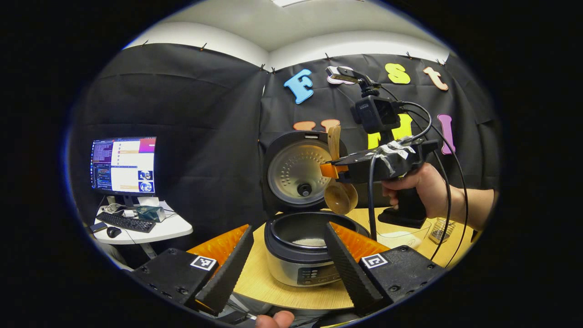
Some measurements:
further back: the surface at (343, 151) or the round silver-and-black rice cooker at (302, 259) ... The surface at (343, 151).
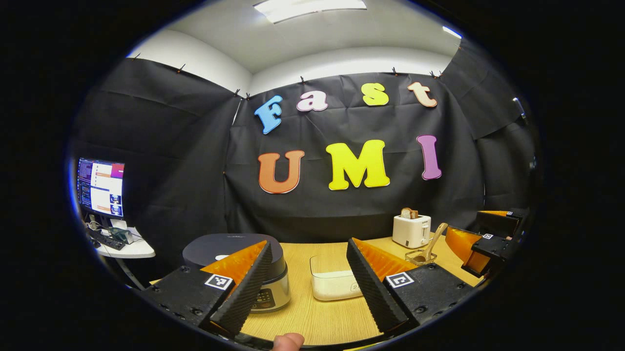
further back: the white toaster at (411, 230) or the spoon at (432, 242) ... The white toaster.
